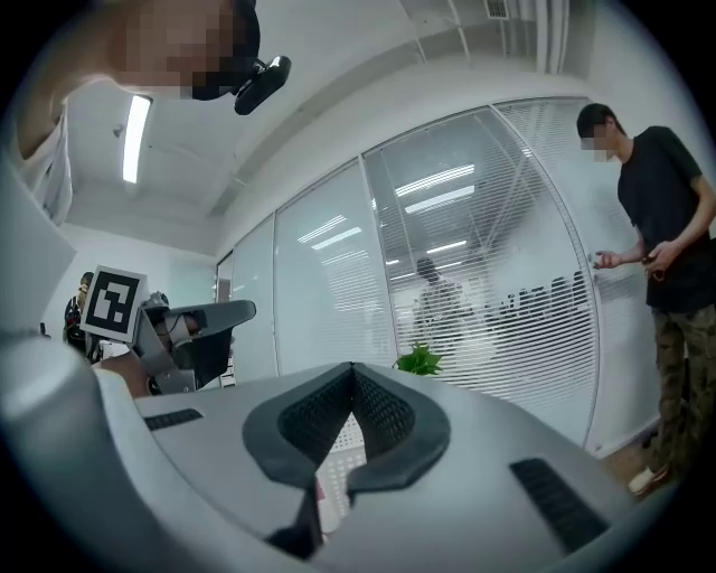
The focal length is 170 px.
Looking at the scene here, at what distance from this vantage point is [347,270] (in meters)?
1.104

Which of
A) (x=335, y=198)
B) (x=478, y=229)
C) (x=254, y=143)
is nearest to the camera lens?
(x=478, y=229)

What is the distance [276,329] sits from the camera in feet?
4.605

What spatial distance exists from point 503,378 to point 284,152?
3.064 m

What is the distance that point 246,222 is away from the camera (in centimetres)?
204.9

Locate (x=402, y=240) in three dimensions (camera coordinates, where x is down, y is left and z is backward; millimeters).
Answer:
(-250, -259, -947)

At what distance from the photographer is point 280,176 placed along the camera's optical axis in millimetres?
1775

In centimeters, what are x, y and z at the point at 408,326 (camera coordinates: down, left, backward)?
(23.0, -27.4, -86.5)

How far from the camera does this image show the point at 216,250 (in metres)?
2.694

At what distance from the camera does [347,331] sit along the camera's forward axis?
1.042 metres

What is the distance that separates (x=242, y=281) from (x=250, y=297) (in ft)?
1.109

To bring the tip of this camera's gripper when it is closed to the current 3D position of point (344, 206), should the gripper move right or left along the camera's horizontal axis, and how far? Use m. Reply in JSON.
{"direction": "left", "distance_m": 0.094}

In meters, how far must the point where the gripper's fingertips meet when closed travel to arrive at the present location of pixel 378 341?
0.880

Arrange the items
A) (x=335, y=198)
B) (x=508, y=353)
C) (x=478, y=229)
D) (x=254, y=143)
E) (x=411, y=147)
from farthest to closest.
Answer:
1. (x=254, y=143)
2. (x=335, y=198)
3. (x=411, y=147)
4. (x=478, y=229)
5. (x=508, y=353)

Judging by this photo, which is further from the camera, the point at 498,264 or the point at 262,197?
the point at 262,197

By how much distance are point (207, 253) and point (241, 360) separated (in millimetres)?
2288

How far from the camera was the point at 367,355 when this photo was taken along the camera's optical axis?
3.124 ft

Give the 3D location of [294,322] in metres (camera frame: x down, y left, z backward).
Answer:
(0.320, 0.504, -1.293)

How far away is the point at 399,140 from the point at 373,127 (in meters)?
0.369

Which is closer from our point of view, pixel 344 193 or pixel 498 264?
pixel 498 264

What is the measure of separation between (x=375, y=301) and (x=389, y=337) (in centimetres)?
22.0

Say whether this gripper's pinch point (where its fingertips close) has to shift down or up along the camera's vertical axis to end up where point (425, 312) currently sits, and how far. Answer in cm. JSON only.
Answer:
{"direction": "down", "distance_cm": 10.1}

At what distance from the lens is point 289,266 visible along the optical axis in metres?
1.421

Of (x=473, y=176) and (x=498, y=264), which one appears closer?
(x=498, y=264)

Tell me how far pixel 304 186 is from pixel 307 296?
1046 millimetres

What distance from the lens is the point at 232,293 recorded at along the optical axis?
2020 mm

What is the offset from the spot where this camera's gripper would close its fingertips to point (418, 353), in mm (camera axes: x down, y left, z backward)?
(228, -254, -523)
